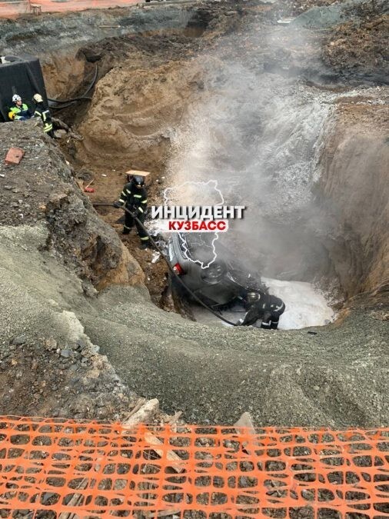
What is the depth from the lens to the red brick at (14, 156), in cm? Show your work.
Edge pixels: (5, 155), (23, 155)
Physical size parallel to the image plane ≈ 33.4 cm
Size in the image = 23 − 5 = 18 px
Focal length ≈ 380 px
Depth = focal length × physical size ÷ size in the image = 380 × 33.4 ÷ 18 = 705.1 cm
